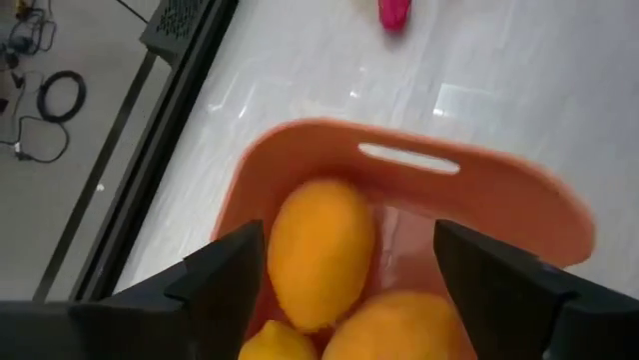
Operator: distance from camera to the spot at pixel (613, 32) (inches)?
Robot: 7.6 inches
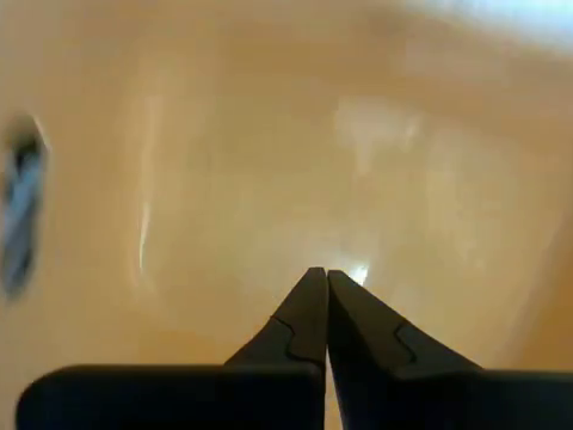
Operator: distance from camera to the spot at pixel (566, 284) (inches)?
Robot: 6.5 inches
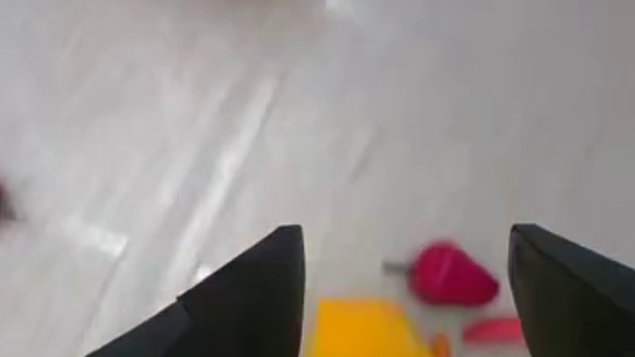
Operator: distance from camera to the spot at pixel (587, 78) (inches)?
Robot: 12.0 inches
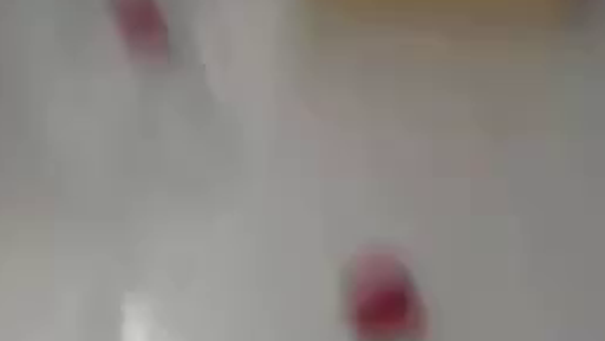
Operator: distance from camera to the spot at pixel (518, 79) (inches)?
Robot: 20.8 inches
